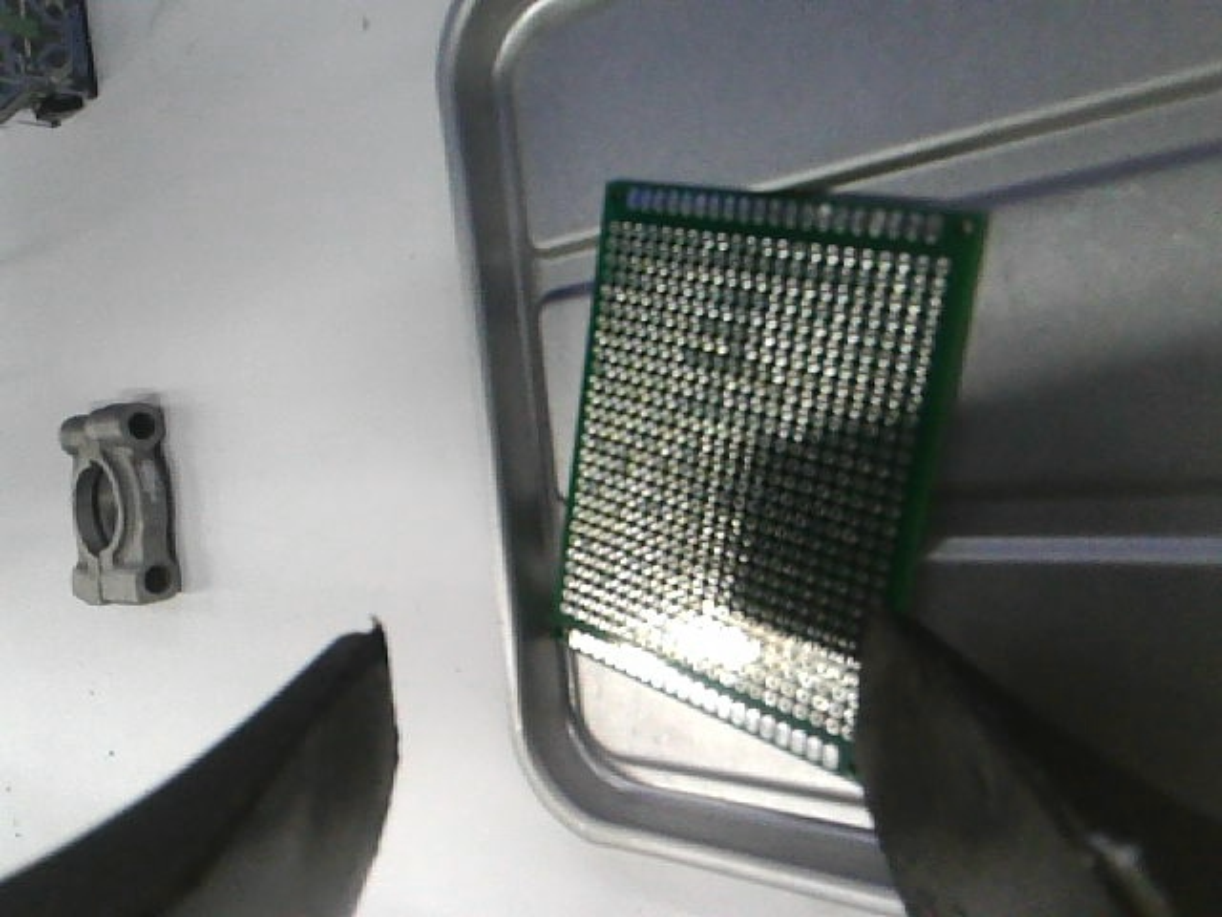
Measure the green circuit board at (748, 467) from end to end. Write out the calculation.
Real size: about 7.9 cm
Opposite edges: (704, 709), (799, 194)
Size in the image = sqrt((799 - 704)^2 + (709 - 194)^2) = 524 px
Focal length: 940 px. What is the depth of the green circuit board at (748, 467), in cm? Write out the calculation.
Distance from the camera = focal length * real size / size in the image = 940 * 7.9 / 524 = 14.2 cm
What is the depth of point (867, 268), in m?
0.125
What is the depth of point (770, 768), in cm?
14.3
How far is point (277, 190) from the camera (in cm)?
21.1
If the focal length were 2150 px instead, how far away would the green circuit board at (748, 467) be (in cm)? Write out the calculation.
Distance from the camera = focal length * real size / size in the image = 2150 * 7.9 / 524 = 32.4 cm
